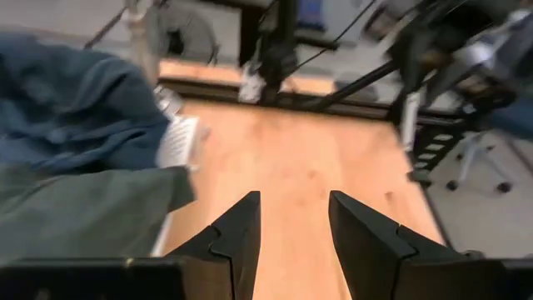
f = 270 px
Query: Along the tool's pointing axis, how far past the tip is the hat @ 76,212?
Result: About 10.7 centimetres.
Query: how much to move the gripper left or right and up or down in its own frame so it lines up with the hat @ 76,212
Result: The gripper should go 18.1 centimetres left and 7.5 centimetres down.
